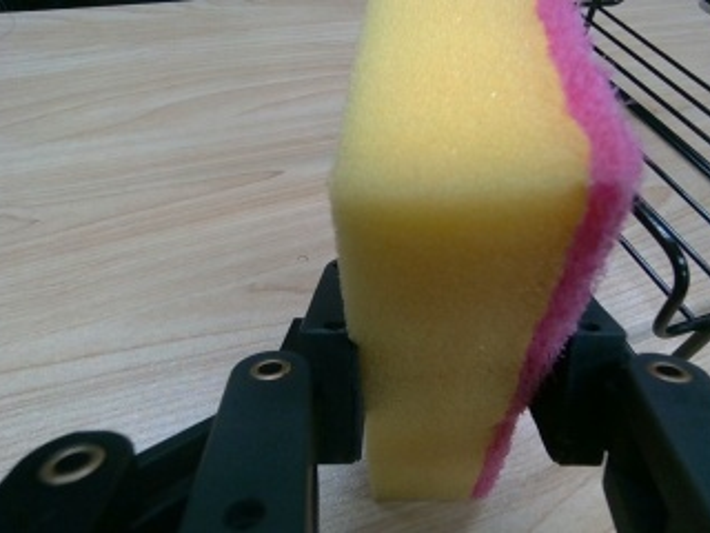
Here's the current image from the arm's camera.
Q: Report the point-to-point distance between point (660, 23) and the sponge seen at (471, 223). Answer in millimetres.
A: 384 mm
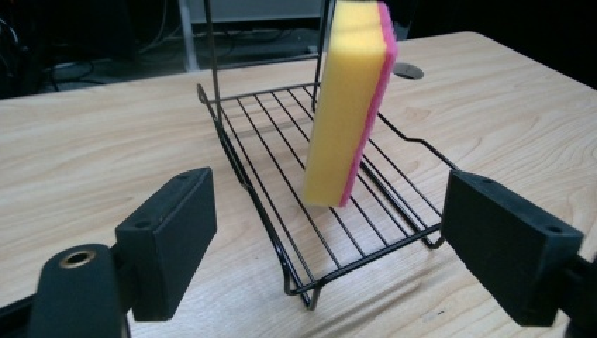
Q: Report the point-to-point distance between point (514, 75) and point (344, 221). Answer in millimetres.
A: 407 mm
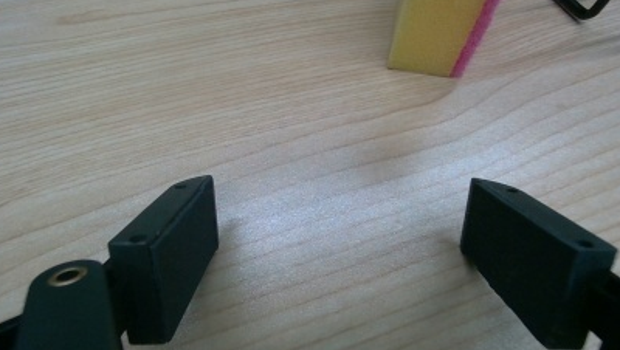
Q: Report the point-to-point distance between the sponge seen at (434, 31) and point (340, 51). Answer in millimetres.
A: 40 mm
